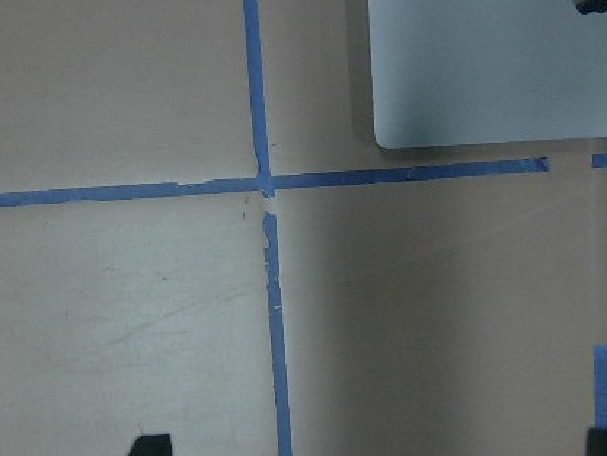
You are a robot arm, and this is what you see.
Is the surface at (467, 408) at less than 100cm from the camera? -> yes
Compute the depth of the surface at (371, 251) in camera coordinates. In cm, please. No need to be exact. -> The depth is 49cm.
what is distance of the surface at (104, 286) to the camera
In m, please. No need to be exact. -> Estimated at 0.50m.
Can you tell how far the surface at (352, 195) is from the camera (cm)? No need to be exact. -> It's about 49cm away.
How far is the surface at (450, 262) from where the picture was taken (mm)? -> Roughly 495mm.
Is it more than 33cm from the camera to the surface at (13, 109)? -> yes
